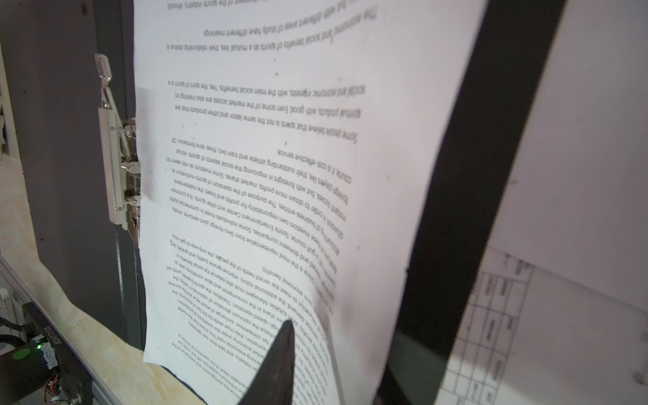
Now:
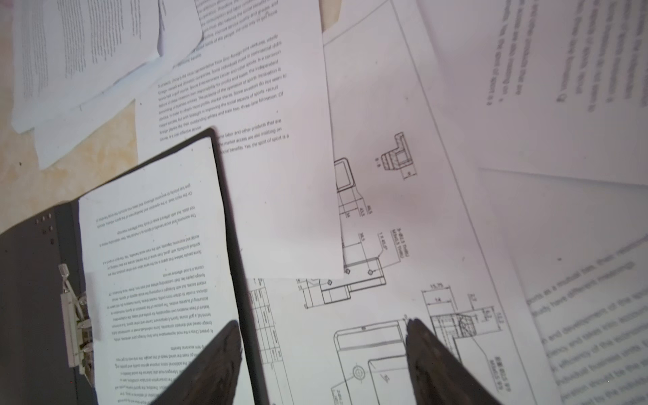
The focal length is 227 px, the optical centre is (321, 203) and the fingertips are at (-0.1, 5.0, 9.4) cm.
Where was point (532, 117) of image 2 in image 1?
out of view
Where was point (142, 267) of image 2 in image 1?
[240, 120]
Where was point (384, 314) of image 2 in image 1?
out of view
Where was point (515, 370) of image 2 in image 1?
out of view
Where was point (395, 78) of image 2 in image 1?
out of view
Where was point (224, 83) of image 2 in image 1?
out of view
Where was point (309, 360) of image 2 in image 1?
out of view
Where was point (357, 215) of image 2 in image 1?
out of view
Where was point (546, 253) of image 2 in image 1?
out of view
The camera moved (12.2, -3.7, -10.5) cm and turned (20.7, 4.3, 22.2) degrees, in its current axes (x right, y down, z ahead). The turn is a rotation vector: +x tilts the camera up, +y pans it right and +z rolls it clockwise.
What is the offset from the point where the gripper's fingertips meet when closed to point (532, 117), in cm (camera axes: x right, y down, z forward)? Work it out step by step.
In image 1: out of view, so can't triangulate
Depth ≈ 12.4 cm
Right of the camera ≈ 11.6 cm
Down from the camera ≈ -4.4 cm
Offset = (right, down, depth) − fingertips = (11.6, -4.4, 12.4) − (-0.1, 5.0, 9.4) = (11.7, -9.4, 3.0) cm
Between the fingers? no
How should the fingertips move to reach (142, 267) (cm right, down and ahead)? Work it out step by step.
In image 1: (240, 120)
Lens distortion: small
Corrected for the turn = (240, 120) rotated by (-20.7, -4.3, -22.2) degrees = (214, 241)
Disparity in x = 214 − 142 = 72 px
Pixels from centre = 214 − 321 = -107 px
Depth = (focal length × move right − pixels from centre × move ahead) / disparity = (227 × 12.2 − (-107) × (-10.5)) / 72 = (2769.4 − 1123.5) / 72 = 1645.9 / 72 = 22.9 cm
Right of the camera ≈ -18.1 cm
Down from the camera ≈ 6.1 cm
Offset = (right, down, depth) − fingertips = (-18.1, 6.1, 22.9) − (-0.1, 5.0, 9.4) = (-18.0, 1.1, 13.5) cm
Between the fingers? no
